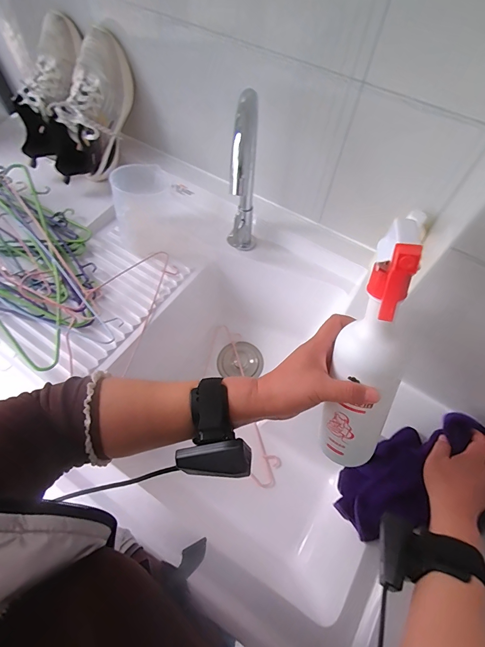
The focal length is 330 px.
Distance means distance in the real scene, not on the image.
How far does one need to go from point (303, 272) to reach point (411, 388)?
0.33 meters

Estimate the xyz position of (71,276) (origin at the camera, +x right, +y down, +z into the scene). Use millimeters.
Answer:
(-340, -93, 657)

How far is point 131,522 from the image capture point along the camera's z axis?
1.484 feet

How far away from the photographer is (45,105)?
26.49 inches

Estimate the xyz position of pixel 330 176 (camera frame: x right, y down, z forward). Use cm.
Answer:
(15.6, -26.0, 58.7)

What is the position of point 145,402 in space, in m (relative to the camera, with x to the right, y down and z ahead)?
(-0.092, 0.075, 0.314)

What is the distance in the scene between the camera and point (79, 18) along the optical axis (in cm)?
103.5

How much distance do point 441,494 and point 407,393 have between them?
15.1 centimetres

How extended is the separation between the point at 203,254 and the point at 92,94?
372 mm

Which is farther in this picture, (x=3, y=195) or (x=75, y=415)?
(x=3, y=195)

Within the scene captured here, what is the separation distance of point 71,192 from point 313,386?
2.434 feet

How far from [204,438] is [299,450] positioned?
1.433 feet

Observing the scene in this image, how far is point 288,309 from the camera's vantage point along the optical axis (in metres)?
0.78

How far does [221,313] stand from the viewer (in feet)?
2.66

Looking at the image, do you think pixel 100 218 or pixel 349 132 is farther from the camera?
pixel 100 218

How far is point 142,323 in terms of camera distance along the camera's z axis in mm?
622

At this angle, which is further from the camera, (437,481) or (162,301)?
(162,301)

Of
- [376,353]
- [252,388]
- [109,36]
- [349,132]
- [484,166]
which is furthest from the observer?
[109,36]

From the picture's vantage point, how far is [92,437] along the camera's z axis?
302 millimetres

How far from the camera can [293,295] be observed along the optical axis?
2.497 ft

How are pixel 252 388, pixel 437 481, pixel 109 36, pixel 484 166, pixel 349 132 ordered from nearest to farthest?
pixel 252 388
pixel 437 481
pixel 484 166
pixel 349 132
pixel 109 36

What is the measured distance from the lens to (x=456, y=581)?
31.5 cm

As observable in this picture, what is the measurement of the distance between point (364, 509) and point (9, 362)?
698mm
